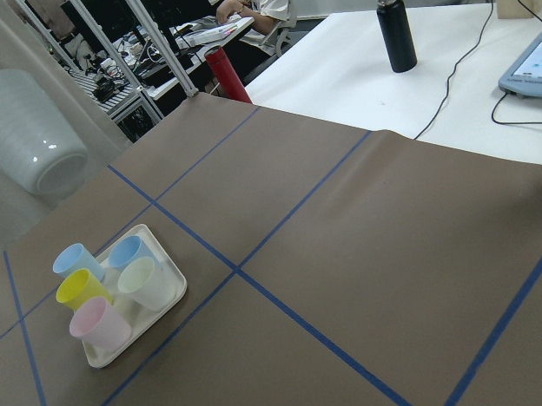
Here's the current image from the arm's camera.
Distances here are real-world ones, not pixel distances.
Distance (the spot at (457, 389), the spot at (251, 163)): 63.9 cm
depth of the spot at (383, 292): 56.8 cm
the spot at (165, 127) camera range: 132.9 cm
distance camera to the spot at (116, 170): 126.3 cm
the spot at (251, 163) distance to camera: 95.0 cm
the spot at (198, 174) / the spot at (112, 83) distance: 130.2 cm
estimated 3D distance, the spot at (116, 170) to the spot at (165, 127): 21.2 cm
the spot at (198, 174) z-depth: 102.0 cm
